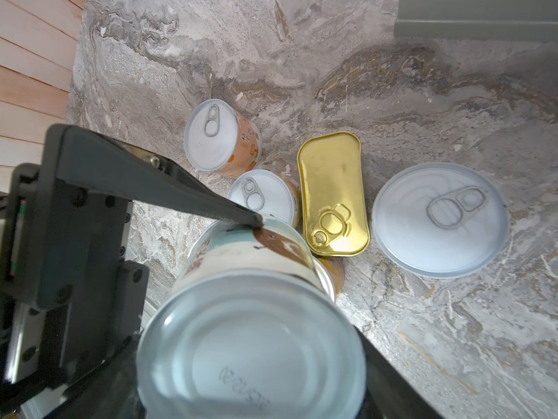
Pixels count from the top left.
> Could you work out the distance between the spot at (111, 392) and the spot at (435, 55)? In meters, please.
0.309 meters
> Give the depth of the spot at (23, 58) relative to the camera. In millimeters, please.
434 millimeters
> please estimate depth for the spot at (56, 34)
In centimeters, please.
46.8 centimeters
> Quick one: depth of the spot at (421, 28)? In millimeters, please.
225 millimeters
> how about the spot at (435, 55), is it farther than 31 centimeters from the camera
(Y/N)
N
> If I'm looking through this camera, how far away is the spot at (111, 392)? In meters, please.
0.058 meters
